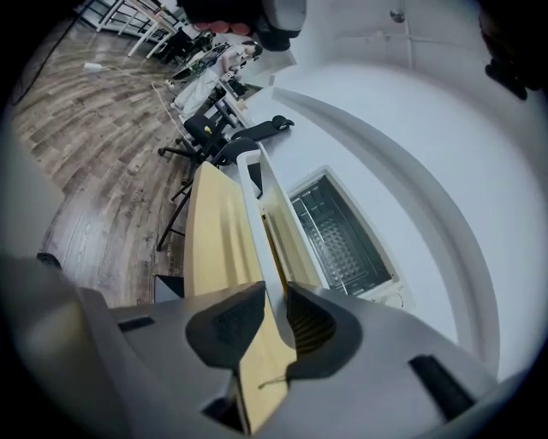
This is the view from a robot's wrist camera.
* **camera-to-spot at 214,243 distance:** 21.2 cm.
* **shallower of the spot at 223,153 and the spot at 170,145:** The spot at 223,153.
* **estimated depth of the spot at 337,123:** 95.4 cm.
